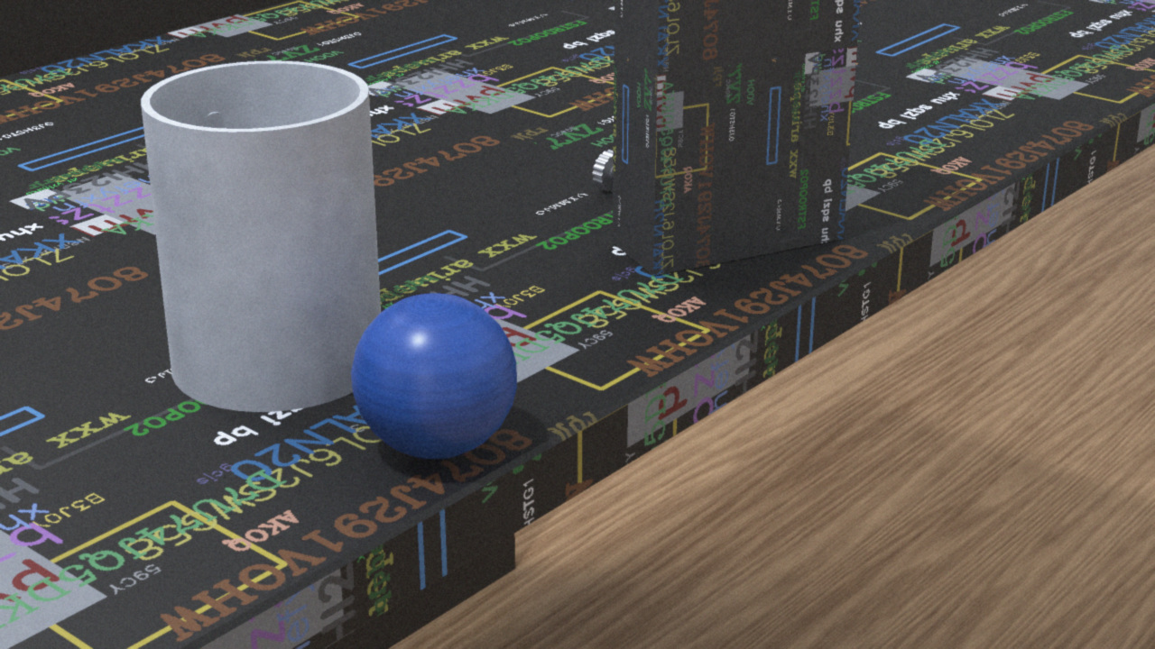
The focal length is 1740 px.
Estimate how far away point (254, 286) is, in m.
0.61
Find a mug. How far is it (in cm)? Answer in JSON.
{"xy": [263, 230], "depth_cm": 60.4}
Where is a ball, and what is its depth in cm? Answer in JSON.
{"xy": [434, 376], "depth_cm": 57.0}
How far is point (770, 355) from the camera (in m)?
0.71
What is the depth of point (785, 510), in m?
1.96
